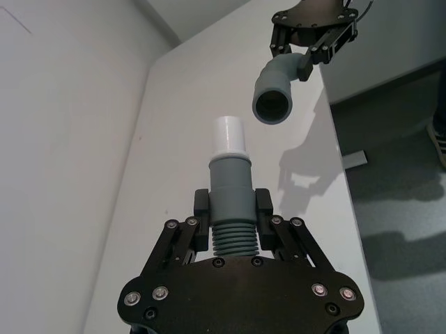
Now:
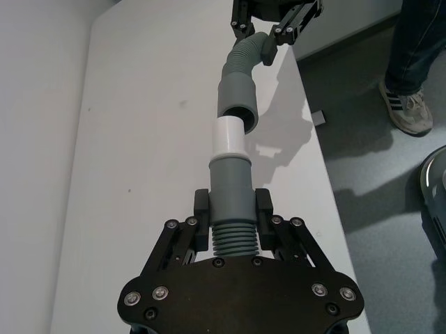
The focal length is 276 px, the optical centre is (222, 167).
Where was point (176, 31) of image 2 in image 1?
[223, 72]
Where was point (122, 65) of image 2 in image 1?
[173, 100]
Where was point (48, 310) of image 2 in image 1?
[84, 316]
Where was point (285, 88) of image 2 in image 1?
[320, 124]
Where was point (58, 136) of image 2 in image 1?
[112, 159]
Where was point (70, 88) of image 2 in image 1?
[127, 118]
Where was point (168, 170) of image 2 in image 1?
hidden
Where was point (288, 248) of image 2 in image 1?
on the gripper
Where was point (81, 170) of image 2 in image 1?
[128, 189]
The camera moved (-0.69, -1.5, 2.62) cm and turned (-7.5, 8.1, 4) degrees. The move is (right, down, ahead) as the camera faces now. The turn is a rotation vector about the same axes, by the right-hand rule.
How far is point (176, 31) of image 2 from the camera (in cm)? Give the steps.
Match in image 1: (223, 72)
Lens distortion: small
Corrected for the turn = (223, 72) rotated by (7.5, -8.1, -4) degrees = (174, 30)
Shift in x = 174 - 176 = -2 px, too small to triangulate
Depth by eye ~ 53.4 cm
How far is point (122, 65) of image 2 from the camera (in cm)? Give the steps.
Match in image 1: (173, 100)
Lens distortion: small
Corrected for the turn = (173, 100) rotated by (7.5, -8.1, -4) degrees = (122, 62)
Shift in y = 62 - 65 = -3 px, too small to triangulate
Depth by eye ~ 57.1 cm
